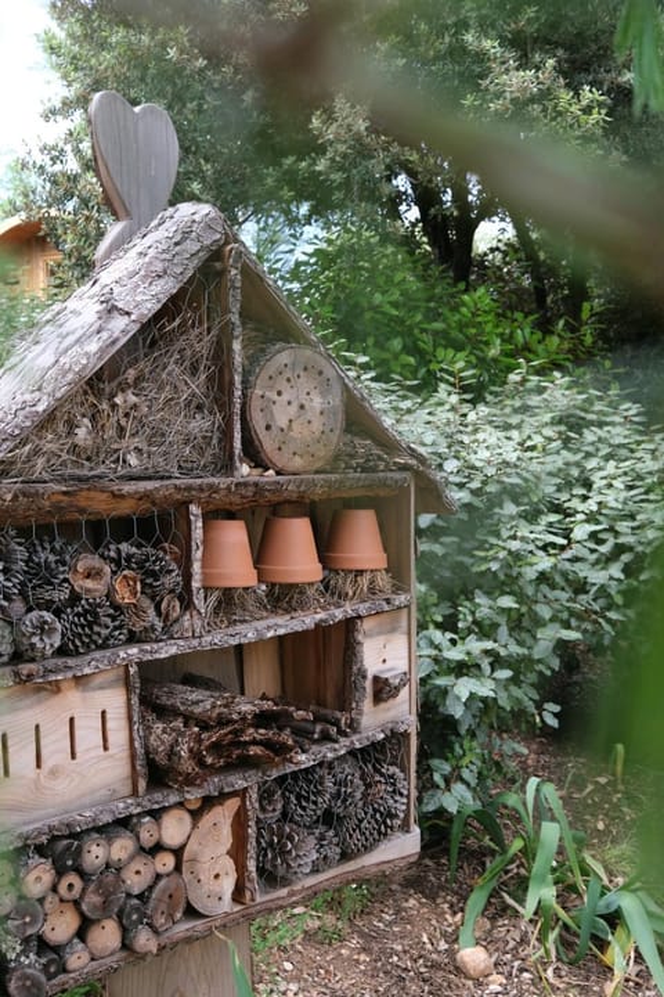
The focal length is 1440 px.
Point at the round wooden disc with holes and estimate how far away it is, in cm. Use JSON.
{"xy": [293, 409], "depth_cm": 210.1}
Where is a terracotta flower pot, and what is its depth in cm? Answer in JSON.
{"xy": [227, 555], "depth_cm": 210.6}
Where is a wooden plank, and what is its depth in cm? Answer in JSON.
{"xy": [385, 663], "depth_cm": 229.5}
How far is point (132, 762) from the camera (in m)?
1.97
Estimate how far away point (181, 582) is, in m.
2.01
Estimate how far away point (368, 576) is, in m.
2.29
